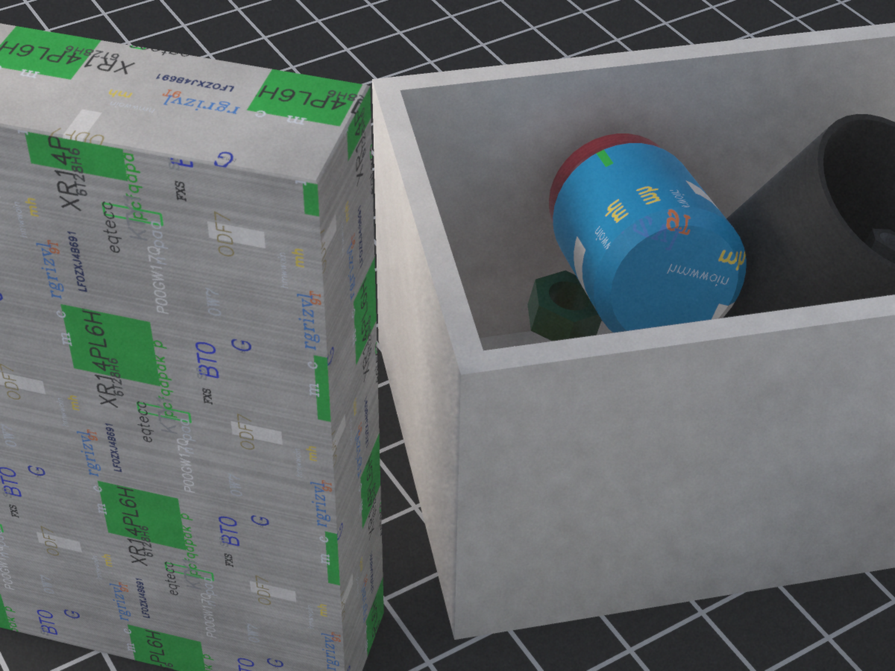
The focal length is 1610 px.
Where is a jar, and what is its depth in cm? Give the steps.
Location: (644, 235)
Endpoints: (576, 275), (709, 198)
Size in the image = √((709 - 576)² + (275 - 198)²) = 154 px
Physical size ≈ 6.9 cm
Distance from the camera = focal length · physical size / size in the image = 1610 · 6.9 / 154 = 72.1 cm
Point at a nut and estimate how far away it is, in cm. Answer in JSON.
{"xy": [561, 308], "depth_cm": 75.8}
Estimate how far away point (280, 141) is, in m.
0.514
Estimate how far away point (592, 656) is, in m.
0.724
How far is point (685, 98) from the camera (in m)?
0.786
